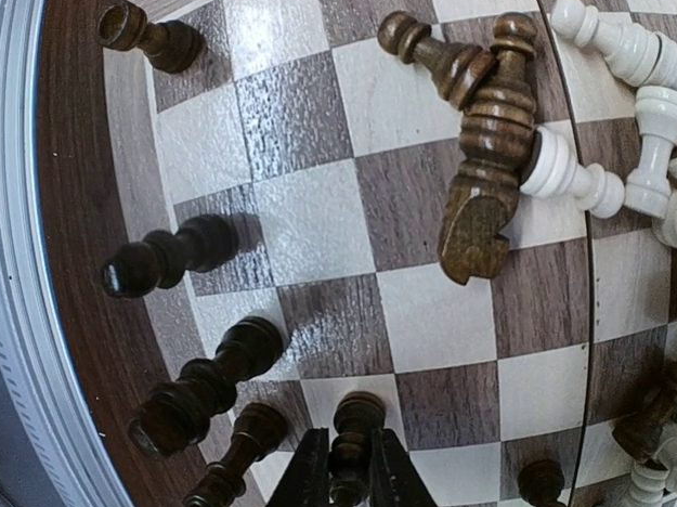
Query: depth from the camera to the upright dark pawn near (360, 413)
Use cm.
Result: 9.9
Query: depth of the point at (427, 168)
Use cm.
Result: 8.8
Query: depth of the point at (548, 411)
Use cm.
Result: 9.2
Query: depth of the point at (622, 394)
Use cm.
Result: 8.6
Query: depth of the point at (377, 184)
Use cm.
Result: 9.2
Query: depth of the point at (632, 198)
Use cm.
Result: 6.8
